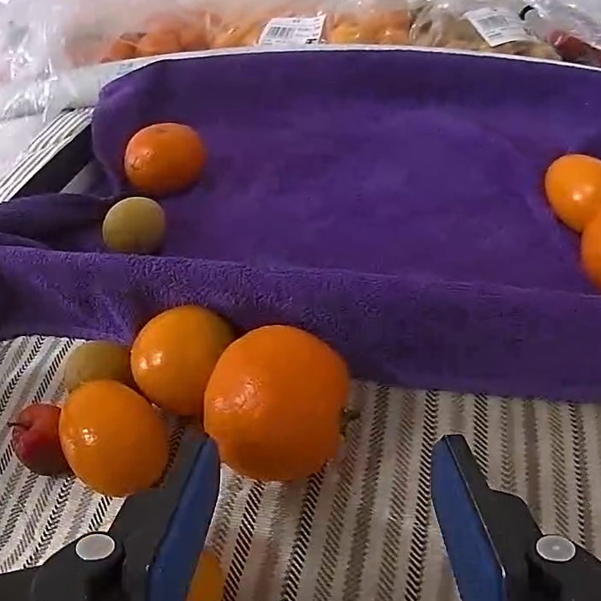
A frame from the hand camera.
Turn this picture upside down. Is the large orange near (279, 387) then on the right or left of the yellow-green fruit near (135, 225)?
Left.
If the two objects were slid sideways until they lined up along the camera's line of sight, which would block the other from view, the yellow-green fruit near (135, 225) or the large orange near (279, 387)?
The large orange.
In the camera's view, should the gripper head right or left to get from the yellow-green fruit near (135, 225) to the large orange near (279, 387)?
Right.
